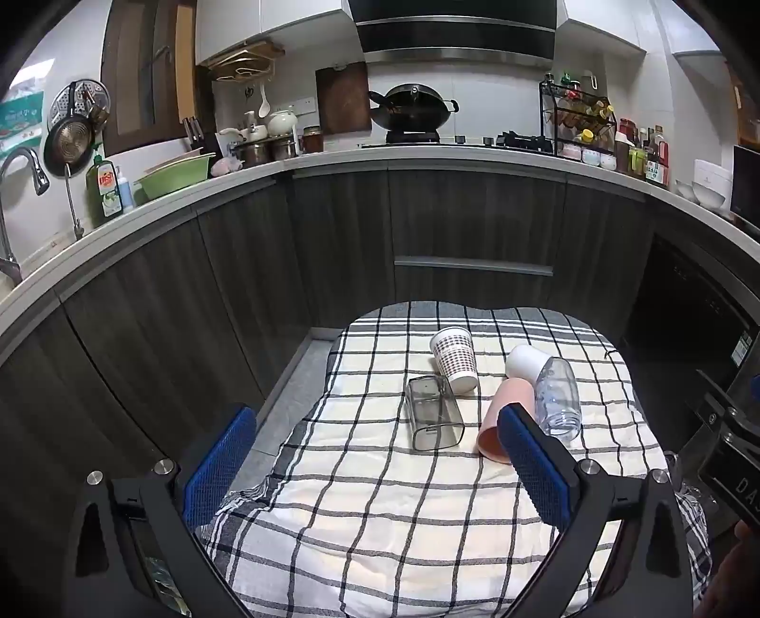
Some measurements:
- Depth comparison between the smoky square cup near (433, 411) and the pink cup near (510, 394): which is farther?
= smoky square cup
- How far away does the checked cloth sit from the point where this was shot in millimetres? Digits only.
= 280
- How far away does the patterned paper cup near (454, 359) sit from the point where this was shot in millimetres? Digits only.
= 432
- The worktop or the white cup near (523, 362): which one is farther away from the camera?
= worktop
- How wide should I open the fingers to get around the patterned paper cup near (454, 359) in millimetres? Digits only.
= 61
